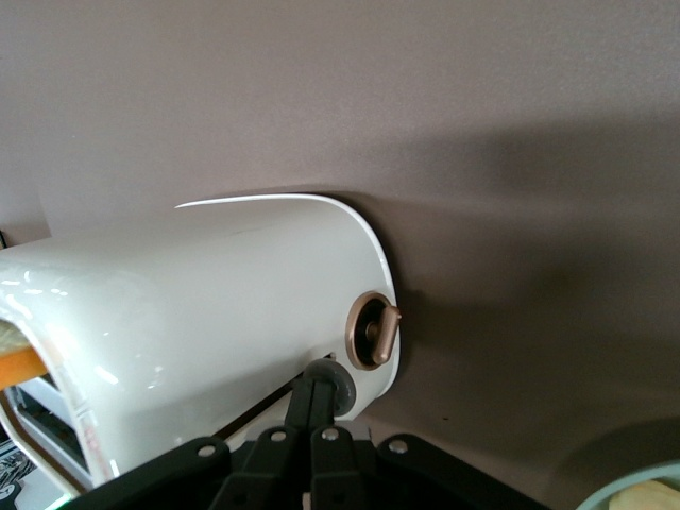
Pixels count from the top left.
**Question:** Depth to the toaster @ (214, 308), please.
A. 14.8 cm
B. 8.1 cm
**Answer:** A

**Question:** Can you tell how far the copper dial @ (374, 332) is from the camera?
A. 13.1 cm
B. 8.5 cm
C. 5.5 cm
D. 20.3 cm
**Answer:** D

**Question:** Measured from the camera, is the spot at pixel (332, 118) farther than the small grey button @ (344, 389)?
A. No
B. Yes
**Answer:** B

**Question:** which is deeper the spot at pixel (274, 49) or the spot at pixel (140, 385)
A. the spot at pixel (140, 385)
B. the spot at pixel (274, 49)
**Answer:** B

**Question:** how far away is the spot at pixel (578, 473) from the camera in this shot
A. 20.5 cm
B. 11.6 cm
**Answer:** A

